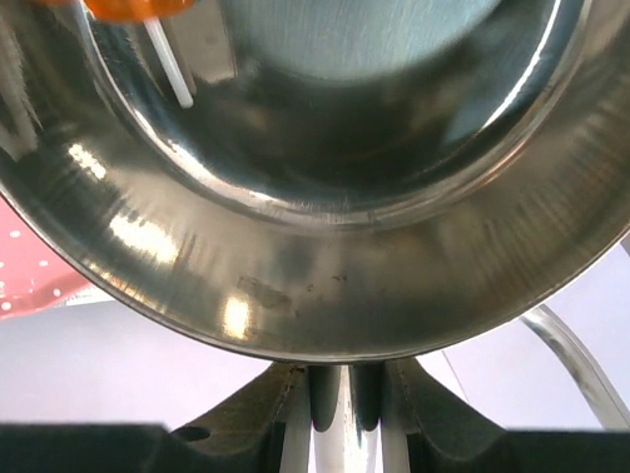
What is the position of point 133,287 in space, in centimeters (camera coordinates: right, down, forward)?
(-3.4, 1.0, 9.4)

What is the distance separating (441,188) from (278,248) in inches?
1.45

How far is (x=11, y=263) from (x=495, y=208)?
1.420 feet

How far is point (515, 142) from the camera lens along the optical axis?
0.329 feet

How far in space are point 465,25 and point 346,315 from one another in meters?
0.063

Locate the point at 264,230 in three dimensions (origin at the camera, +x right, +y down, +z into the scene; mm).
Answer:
(-10, -1, 105)

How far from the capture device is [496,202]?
0.100 m

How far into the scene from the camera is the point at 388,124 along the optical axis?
0.345ft

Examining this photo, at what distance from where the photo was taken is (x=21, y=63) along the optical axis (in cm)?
9.0

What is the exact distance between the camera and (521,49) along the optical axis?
0.098m

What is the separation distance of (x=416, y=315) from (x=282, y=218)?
3.5cm

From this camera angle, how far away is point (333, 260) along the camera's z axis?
103 mm

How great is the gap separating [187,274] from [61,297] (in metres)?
0.424

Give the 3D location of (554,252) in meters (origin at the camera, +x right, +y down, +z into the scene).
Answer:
(0.047, 0.003, 0.093)

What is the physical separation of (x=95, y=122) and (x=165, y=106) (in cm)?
1.4

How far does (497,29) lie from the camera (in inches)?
3.87

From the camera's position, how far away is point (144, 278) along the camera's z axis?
9.5 centimetres

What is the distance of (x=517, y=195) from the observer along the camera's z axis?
0.324 feet
